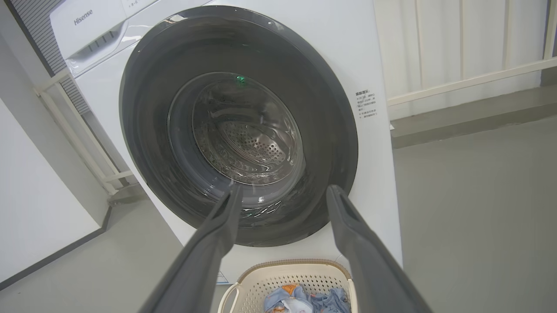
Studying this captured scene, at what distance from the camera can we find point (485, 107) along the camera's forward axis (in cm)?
103.2

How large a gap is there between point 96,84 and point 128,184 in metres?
1.448

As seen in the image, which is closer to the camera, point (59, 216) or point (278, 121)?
point (278, 121)

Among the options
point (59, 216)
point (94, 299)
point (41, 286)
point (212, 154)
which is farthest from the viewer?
point (59, 216)

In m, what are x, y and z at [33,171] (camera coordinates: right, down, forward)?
(-1.327, 0.075, 1.125)

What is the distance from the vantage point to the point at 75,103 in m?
1.323

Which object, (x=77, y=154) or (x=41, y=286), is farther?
(x=77, y=154)

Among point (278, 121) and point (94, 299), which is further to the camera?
point (94, 299)

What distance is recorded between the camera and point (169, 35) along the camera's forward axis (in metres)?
0.329

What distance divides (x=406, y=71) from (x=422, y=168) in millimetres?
506

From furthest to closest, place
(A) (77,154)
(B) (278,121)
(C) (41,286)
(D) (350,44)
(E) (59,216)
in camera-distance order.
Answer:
(A) (77,154) > (E) (59,216) > (C) (41,286) > (B) (278,121) > (D) (350,44)

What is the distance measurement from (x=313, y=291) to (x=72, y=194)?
146.6cm

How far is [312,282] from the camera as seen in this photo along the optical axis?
521mm

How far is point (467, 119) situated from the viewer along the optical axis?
995 millimetres

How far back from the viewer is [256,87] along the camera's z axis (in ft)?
1.251

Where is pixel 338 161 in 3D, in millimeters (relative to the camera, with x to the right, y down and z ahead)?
(104, 7, 356)

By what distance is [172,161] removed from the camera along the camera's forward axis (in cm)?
47.7

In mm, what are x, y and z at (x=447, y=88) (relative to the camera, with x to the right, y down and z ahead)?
(833, -331, 1009)

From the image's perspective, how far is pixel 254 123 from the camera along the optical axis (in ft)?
1.492

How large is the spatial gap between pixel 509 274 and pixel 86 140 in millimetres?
2101

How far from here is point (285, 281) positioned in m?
0.542

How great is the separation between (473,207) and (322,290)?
53.8cm

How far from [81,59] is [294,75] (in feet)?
1.410
